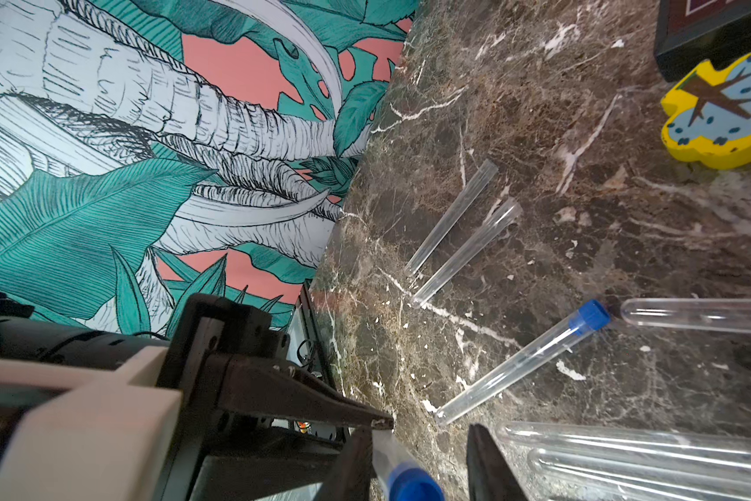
Operator: What's the camera's distance to the open tubes located at (453, 214)?
Robot: Approx. 0.316 m
Operator: How far must you still advance to be level with the yellow tree block located at (736, 109)?
Robot: Approx. 0.099 m
Operator: Needed: the hand-frame displacement taking the fingertips to the stopper located at (415, 495).
Robot: Left 0.000 m, down 0.005 m, back 0.013 m
Operator: how about the yellow tree block located at (736, 109), up or down from the tool axis in the gripper cam?
Robot: Up
Operator: Is the open tubes located at (453, 214) located on the left relative to the gripper in this image? Answer yes or no.
Robot: No
